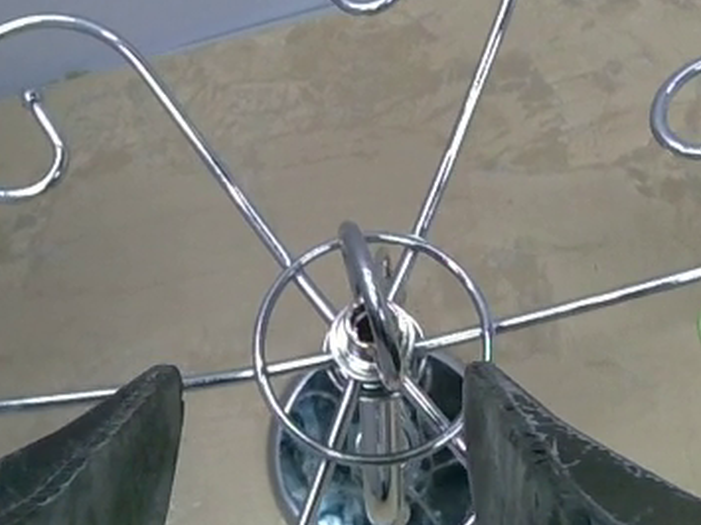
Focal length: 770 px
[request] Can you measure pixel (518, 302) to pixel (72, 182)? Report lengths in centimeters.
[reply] 32.9 cm
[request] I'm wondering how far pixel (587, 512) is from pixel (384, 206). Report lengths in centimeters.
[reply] 46.6 cm
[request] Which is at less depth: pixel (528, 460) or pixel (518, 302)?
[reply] Pixel (528, 460)
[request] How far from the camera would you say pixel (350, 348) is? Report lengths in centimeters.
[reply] 16.3 cm
